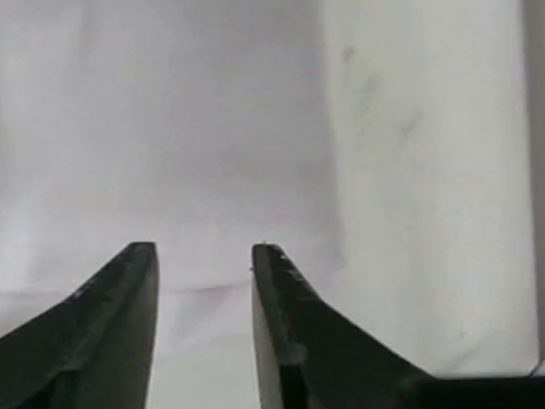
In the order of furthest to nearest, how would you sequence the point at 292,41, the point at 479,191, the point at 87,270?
the point at 479,191
the point at 292,41
the point at 87,270

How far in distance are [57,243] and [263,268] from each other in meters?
0.097

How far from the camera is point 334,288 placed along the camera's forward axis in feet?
1.144

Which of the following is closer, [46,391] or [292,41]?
[46,391]

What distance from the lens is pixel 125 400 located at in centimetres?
11.2

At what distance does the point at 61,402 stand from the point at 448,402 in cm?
5.0

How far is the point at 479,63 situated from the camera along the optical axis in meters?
0.556

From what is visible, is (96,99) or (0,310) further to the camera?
(96,99)

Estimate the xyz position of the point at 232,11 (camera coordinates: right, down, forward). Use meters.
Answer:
(-0.016, -0.075, 0.277)

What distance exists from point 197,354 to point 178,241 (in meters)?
0.043

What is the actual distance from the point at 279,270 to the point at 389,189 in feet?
0.950

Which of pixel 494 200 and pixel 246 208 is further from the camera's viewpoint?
pixel 494 200

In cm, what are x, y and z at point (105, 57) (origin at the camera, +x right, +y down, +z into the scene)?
(-5.2, -4.6, 21.8)

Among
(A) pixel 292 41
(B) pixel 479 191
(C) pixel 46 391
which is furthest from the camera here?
(B) pixel 479 191

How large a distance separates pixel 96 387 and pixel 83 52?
14.5 cm

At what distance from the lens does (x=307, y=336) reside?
0.094 m

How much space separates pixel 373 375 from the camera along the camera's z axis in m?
0.081

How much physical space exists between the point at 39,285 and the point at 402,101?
279 mm

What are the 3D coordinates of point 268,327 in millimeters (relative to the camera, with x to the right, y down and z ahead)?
(-1, 17, 99)

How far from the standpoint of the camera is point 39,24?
19.6 cm

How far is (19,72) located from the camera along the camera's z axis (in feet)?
0.624

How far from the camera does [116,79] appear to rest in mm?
222

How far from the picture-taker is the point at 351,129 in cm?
36.6
